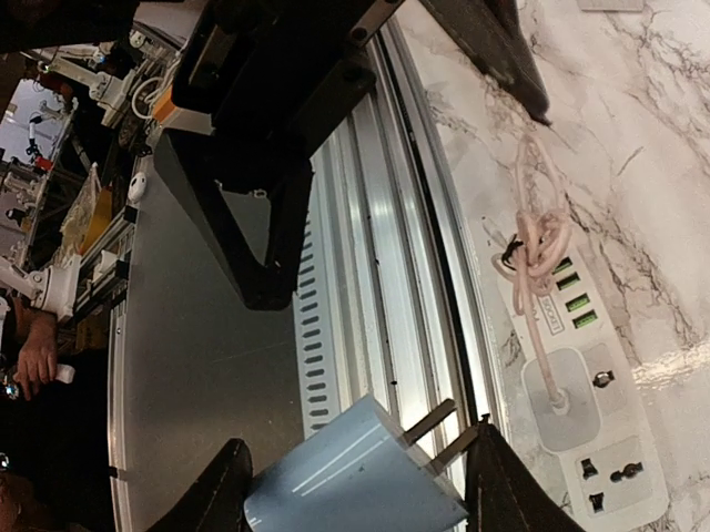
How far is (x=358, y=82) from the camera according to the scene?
13.6 centimetres

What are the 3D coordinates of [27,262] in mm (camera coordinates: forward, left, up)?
(2032, 2226, 11)

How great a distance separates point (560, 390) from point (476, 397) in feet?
0.31

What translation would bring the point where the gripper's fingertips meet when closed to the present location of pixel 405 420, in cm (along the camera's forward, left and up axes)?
(14.4, -3.8, -5.2)

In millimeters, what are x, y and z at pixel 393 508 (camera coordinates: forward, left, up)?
(73, -10, -54)

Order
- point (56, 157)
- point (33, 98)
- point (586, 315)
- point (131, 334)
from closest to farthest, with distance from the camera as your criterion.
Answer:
point (586, 315)
point (131, 334)
point (33, 98)
point (56, 157)

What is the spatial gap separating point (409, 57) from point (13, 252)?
9.483 ft

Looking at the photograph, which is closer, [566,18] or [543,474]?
[543,474]

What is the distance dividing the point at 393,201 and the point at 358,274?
0.205 feet

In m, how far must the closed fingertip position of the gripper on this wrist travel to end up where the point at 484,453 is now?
0.04

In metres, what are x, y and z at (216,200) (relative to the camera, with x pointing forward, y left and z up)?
(0.125, 0.044, 0.022)

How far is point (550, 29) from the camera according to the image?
24.2 centimetres

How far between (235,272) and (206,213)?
0.02 metres

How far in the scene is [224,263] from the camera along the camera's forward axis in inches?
4.64

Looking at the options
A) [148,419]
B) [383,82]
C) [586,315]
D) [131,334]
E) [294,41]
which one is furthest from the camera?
[131,334]

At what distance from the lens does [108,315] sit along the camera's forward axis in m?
0.62

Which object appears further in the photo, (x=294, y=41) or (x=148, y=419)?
(x=148, y=419)

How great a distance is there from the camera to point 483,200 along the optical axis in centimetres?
24.8

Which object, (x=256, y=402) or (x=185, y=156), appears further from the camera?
(x=256, y=402)

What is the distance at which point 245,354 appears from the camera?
0.35m

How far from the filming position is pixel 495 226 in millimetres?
238

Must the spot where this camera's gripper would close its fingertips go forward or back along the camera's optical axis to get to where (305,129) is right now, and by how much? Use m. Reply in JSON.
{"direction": "forward", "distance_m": 0.059}

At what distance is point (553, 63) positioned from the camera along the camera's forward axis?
0.24 metres

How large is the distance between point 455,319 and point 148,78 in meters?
1.10

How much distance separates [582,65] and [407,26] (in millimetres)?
191

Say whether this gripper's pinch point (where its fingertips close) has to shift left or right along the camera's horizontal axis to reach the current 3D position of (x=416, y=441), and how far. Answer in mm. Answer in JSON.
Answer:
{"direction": "right", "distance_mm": 17}

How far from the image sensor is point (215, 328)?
385 millimetres
